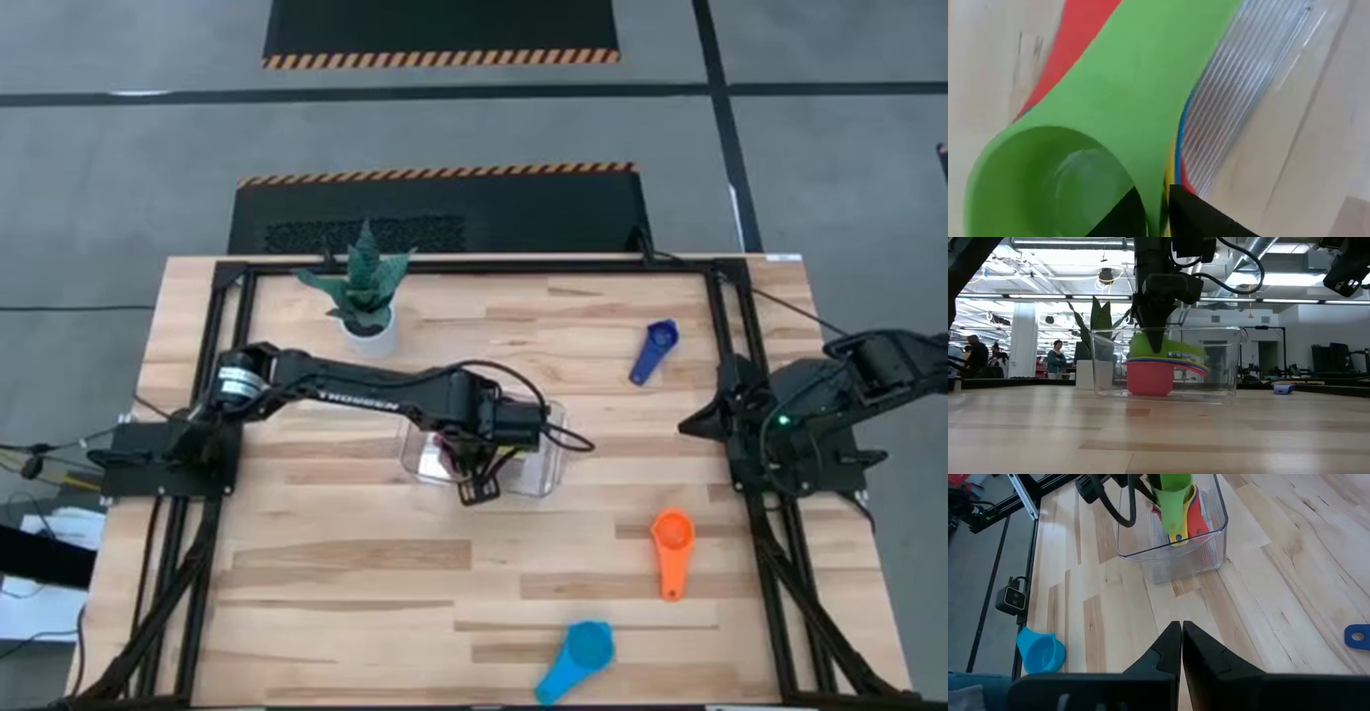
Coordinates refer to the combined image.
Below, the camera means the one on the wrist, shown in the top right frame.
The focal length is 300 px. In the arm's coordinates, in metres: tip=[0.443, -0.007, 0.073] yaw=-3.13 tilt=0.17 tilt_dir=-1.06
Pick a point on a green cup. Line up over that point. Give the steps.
Green cup: at (1053, 190)
Going straight down, the gripper lands at: (1156, 198)
Offset right in the image ≈ -0.049 m
Offset up in the image ≈ -0.008 m, after correcting for the viewing angle (in raw pixels, the point is above the landing spot)
Image right, in the arm's axes = (cos(yaw), sin(yaw)) = (cos(-3.13), sin(-3.13)) = (-1.000, -0.012)
Image up, in the arm's axes = (-sin(yaw), cos(yaw)) = (0.012, -1.000)
Move = offset right × image right + offset up × image up = -0.049 × (-1.000, -0.012) + (-0.008) × (0.012, -1.000) = (0.049, 0.009) m
Goal = tip + move = (0.443, -0.007) + (0.049, 0.009) = (0.492, 0.002) m
Distance to move = √(0.049² + 0.009²) = 0.050 m
Already lined up (within 0.02 m)? 0.050 ≥ 0.02, so no
